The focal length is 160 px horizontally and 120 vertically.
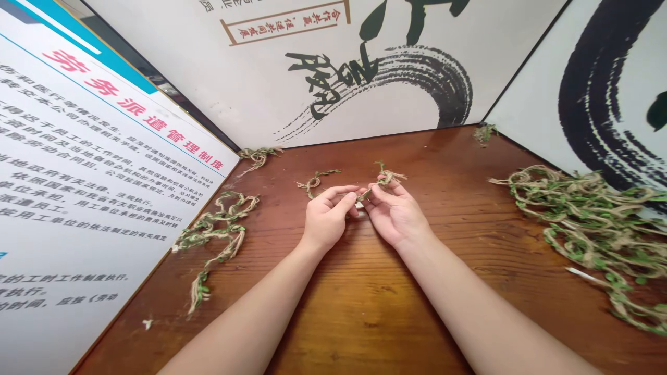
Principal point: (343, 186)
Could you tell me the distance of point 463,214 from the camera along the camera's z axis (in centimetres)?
28.0

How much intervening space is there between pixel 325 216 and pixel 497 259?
25.4 centimetres

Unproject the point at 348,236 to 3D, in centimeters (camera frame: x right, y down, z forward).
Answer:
(0.9, 11.5, 28.6)

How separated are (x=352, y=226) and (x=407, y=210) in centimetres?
11.7

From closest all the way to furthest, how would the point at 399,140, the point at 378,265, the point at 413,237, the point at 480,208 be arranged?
the point at 413,237
the point at 378,265
the point at 480,208
the point at 399,140

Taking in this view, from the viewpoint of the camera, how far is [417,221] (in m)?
0.214

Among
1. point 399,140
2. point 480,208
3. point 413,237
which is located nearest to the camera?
point 413,237

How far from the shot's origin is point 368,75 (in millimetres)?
330

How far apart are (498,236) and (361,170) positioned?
0.281 m

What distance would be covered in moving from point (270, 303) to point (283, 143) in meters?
0.465

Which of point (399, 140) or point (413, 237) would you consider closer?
point (413, 237)

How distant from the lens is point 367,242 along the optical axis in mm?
271

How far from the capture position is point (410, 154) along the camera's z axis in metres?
0.410

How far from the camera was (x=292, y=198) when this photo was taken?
357 millimetres

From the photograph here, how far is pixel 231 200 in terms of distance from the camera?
1.279ft

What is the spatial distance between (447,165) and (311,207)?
12.68 inches

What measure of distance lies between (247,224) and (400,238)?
293 millimetres

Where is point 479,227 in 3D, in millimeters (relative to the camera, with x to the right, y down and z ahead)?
(218, 86, 262)

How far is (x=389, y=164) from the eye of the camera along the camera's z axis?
392mm

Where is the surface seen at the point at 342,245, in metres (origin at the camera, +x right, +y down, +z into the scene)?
(-0.001, 0.131, 0.275)

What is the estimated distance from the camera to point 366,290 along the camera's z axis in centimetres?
22.3

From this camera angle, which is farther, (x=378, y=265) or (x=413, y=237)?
(x=378, y=265)

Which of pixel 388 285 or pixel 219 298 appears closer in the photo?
pixel 388 285
